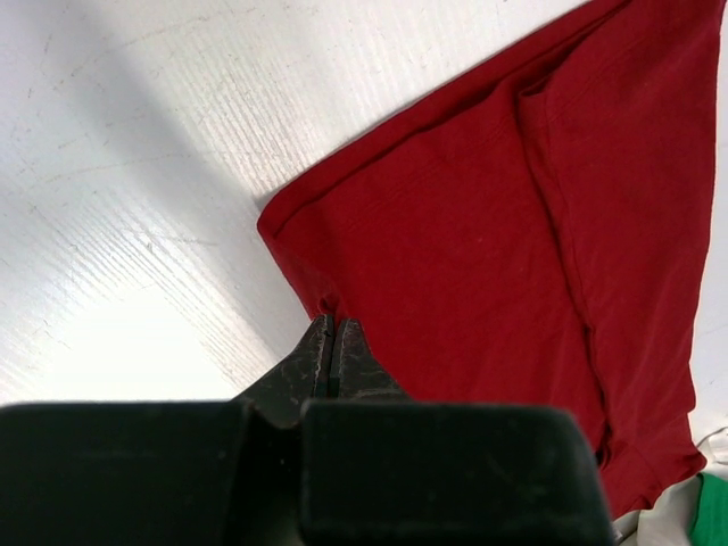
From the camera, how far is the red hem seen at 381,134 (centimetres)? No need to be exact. Approx. 20 centimetres.
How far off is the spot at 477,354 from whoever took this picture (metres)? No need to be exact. Approx. 0.29 metres.
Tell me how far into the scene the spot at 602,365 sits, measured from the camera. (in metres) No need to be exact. Approx. 0.36 metres.
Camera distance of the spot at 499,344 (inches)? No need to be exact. Approx. 12 inches.
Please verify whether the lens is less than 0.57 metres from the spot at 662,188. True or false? True.
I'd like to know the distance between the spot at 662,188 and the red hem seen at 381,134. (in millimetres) Approx. 211 millimetres.
